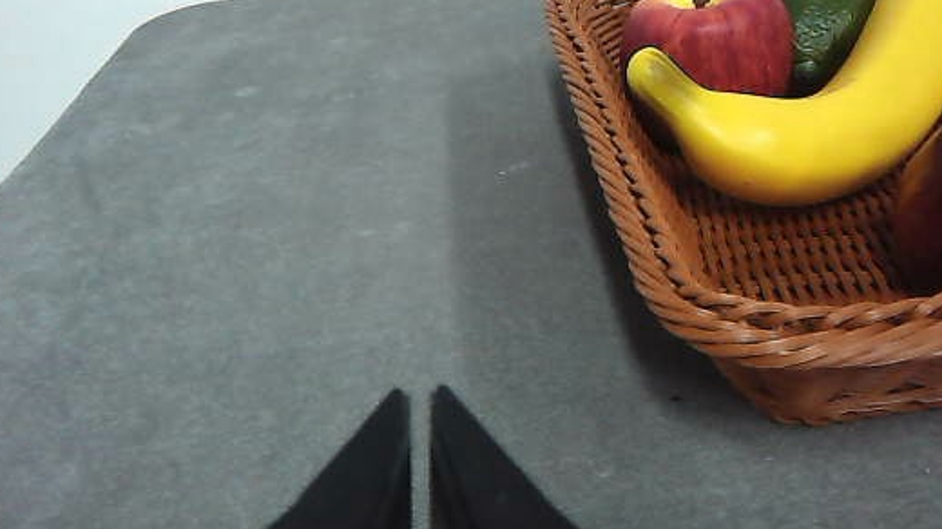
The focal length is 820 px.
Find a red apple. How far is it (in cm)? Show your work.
Pixel: (720, 19)
Edge pixels: (629, 15), (792, 38)
Apparent span = sqrt((792 - 629)^2 + (38 - 15)^2) = 165 px
True span: about 6.5 cm
Distance = focal length * true span / apparent span = 820 * 6.5 / 165 = 32.3 cm
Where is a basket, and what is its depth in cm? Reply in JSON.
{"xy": [865, 350], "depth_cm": 19.3}
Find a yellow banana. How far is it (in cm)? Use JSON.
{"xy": [763, 149], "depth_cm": 28.8}
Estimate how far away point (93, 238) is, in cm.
41.9
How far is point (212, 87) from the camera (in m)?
0.568
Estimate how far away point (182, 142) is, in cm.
49.6
